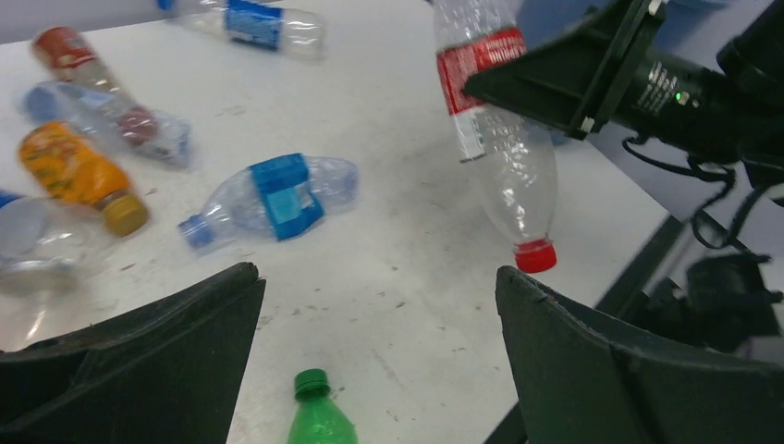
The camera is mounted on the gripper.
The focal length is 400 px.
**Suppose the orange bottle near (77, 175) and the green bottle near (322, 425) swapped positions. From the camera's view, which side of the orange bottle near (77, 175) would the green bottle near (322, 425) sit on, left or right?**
Left

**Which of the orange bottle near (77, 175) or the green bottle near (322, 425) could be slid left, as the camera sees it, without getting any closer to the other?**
The orange bottle

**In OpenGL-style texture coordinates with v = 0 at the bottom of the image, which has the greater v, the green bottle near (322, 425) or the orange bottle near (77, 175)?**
The orange bottle

